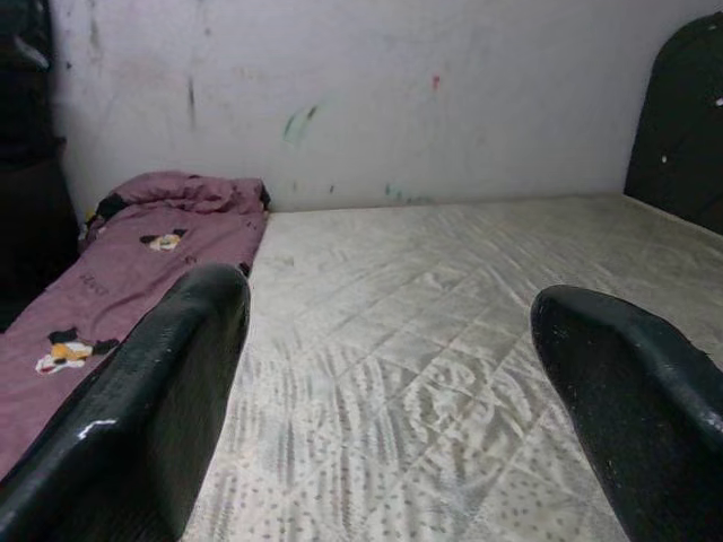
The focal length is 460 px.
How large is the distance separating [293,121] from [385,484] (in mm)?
1108

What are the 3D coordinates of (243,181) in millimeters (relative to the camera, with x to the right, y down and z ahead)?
(-352, -260, 1352)

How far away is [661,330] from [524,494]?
543mm

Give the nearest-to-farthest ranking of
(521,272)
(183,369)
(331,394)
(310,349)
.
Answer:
(183,369)
(331,394)
(310,349)
(521,272)

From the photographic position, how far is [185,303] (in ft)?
0.256

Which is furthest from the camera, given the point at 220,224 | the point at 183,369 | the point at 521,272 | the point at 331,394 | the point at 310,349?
the point at 220,224

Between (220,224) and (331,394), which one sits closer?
(331,394)

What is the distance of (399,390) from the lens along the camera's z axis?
2.297 feet

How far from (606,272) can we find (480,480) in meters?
0.706

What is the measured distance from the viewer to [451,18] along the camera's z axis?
131.2 centimetres

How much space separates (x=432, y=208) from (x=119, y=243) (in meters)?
0.905

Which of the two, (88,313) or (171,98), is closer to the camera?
(88,313)

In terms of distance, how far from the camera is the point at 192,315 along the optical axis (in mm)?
75

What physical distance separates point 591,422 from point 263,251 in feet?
3.718

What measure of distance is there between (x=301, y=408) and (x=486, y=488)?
0.274 meters

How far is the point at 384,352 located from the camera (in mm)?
784

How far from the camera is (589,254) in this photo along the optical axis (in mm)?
1151

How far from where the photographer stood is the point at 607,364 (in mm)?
78

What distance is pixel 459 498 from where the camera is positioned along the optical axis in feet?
1.733

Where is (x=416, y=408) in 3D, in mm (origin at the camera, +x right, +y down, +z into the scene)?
(78, 202, 664)

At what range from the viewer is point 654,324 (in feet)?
0.247

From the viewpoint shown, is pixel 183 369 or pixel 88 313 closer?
pixel 183 369

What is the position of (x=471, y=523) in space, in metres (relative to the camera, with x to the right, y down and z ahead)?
(0.120, 0.280, 0.501)
